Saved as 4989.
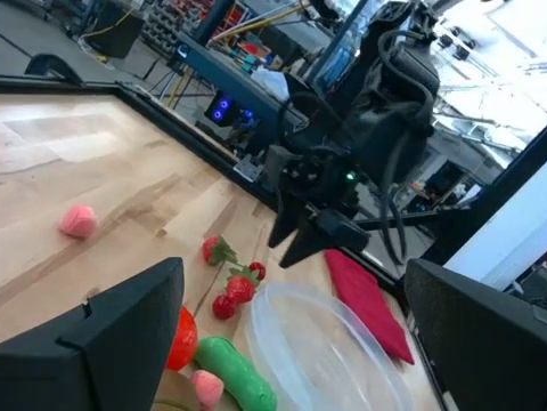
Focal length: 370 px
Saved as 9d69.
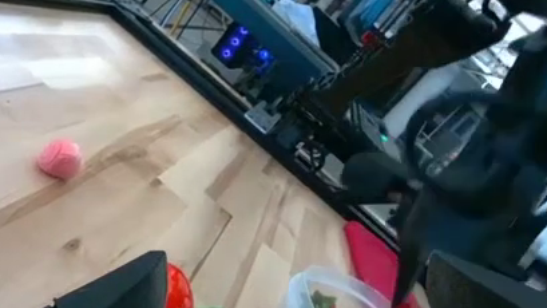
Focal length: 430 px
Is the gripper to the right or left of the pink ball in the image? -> right
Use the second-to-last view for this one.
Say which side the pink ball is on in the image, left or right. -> left
